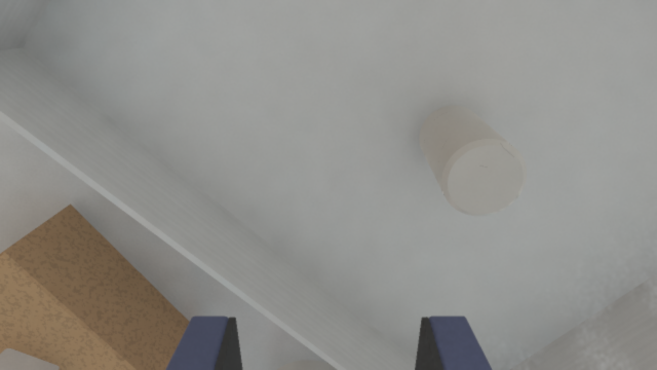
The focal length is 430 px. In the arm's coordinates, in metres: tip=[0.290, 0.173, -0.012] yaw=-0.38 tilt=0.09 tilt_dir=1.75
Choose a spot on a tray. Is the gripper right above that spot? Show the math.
Tray: at (343, 173)
Spot straight below the gripper: (337, 210)
Gap right in the image ≈ 0.002 m
Gap up in the image ≈ 0.016 m
Image right, in the arm's axes = (cos(yaw), sin(yaw)) = (cos(-0.38), sin(-0.38)) = (0.929, -0.371)
Image up, in the arm's axes = (-sin(yaw), cos(yaw)) = (0.371, 0.929)
Move = gap right × image right + gap up × image up = 0.002 × (0.929, -0.371) + 0.016 × (0.371, 0.929) = (0.008, 0.014) m
Goal = tip + move = (0.290, 0.173) + (0.008, 0.014) = (0.298, 0.187) m
Distance to move = √(0.008² + 0.014²) = 0.016 m
Lined up (within 0.02 m)? 0.016 < 0.02, so yes
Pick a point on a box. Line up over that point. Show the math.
Box: at (82, 301)
Spot straight below the gripper: (337, 210)
Gap right in the image ≈ -0.093 m
Gap up in the image ≈ -0.025 m
Image right, in the arm's axes = (cos(yaw), sin(yaw)) = (cos(-0.38), sin(-0.38)) = (0.929, -0.371)
Image up, in the arm's axes = (-sin(yaw), cos(yaw)) = (0.371, 0.929)
Move = gap right × image right + gap up × image up = -0.093 × (0.929, -0.371) + (-0.025) × (0.371, 0.929) = (-0.096, 0.011) m
Goal = tip + move = (0.290, 0.173) + (-0.096, 0.011) = (0.194, 0.184) m
Distance to move = √((-0.096)² + 0.011²) = 0.097 m
Lined up already (within 0.02 m)? 0.097 ≥ 0.02, so no
